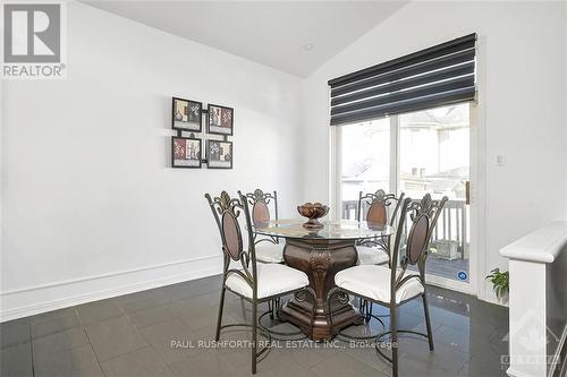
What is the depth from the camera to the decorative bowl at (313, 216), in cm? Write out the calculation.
Opposite edges: (297, 208), (329, 208)
Actual size across the view ≈ 26.8 cm
Apparent size = 329 − 297 = 32 px
Focal length ≈ 310 px
Distance from the camera = focal length × actual size / apparent size = 310 × 26.8 / 32 = 259.6 cm
